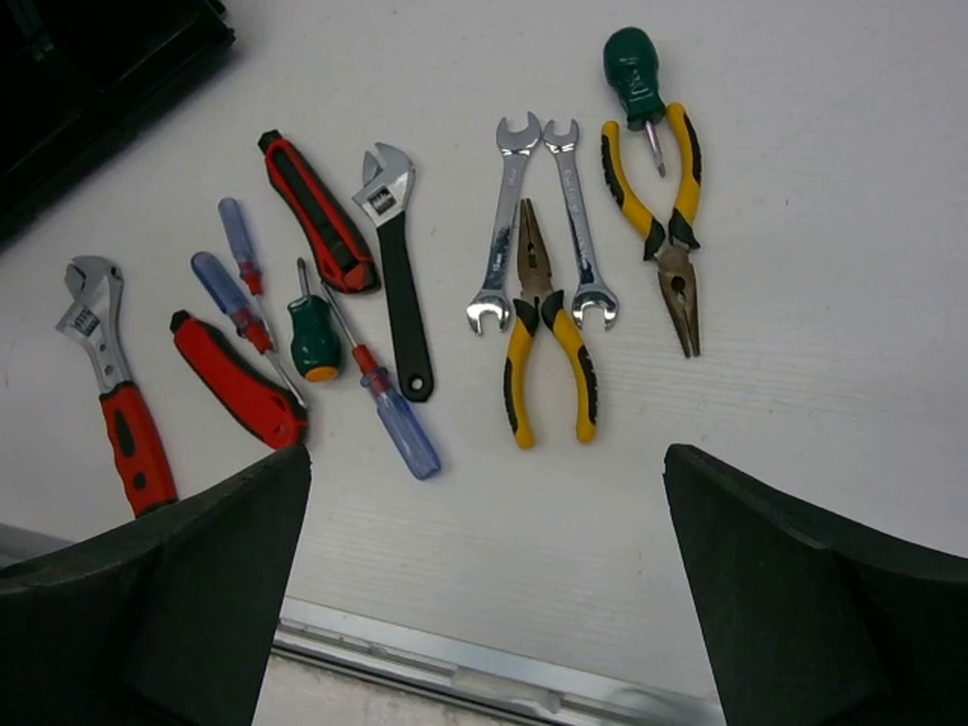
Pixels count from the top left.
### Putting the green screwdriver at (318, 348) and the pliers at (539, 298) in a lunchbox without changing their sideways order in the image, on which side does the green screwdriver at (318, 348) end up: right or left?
left

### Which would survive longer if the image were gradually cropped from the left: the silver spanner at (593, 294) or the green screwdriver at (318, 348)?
the silver spanner

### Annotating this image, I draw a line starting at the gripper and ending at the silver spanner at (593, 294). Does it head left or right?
right

